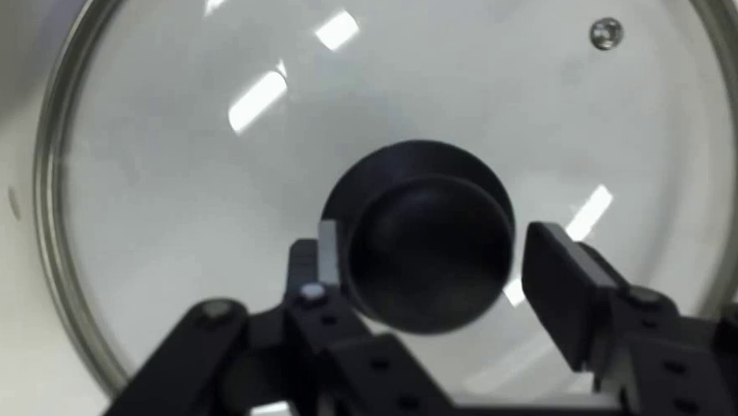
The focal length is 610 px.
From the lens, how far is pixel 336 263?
0.142 meters

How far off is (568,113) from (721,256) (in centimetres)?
8.0

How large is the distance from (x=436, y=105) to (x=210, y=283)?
0.104 meters

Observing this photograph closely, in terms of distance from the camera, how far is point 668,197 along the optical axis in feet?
0.759

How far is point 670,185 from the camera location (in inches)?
9.06

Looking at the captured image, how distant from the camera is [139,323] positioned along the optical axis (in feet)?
0.735

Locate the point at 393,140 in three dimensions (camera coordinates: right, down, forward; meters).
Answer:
(0.008, -0.024, 0.214)

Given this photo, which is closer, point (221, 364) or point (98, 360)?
point (221, 364)

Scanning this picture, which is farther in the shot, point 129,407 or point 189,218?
point 189,218

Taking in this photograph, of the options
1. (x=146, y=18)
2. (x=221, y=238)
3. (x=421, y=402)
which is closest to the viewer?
(x=421, y=402)

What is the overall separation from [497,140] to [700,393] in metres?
0.133

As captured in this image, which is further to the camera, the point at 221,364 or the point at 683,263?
the point at 683,263

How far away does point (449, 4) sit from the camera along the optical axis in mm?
204

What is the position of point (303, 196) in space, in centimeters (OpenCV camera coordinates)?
(-2.4, -0.4, 21.7)

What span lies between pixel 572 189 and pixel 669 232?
41 millimetres

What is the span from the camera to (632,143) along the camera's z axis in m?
0.224

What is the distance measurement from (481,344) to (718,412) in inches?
5.82

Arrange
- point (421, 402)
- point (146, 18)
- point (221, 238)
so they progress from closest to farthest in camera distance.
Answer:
point (421, 402)
point (146, 18)
point (221, 238)

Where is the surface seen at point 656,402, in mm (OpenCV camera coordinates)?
(41, 28, 93)

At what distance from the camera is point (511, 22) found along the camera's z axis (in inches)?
8.20

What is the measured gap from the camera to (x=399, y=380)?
0.094 metres

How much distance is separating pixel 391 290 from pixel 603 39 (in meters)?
0.122

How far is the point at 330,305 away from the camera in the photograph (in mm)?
122
